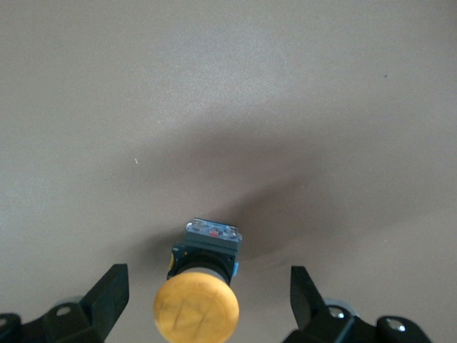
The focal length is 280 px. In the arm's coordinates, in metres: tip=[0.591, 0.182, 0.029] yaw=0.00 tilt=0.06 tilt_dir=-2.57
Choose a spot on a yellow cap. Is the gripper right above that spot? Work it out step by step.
Yellow cap: at (196, 305)
Going straight down, the gripper lands at: (212, 273)
Gap right in the picture ≈ -0.003 m
Gap up in the picture ≈ 0.008 m (measured parallel to the ground, though from here the point appears below the landing spot)
Picture right, in the arm's axes = (cos(yaw), sin(yaw)) = (cos(0.00), sin(0.00)) = (1.000, 0.000)
Picture up, in the arm's axes = (-sin(yaw), cos(yaw)) = (0.000, 1.000)
Move = gap right * picture right + gap up * picture up = -0.003 * (1.000, 0.000) + 0.008 * (0.000, 1.000) = (-0.003, 0.008) m
Target = tip + move = (0.591, 0.182) + (-0.003, 0.008) = (0.588, 0.190) m
Distance to move = sqrt((-0.003)^2 + 0.008^2) = 0.009 m
Lined up (within 0.02 m)? 0.009 < 0.02, so yes
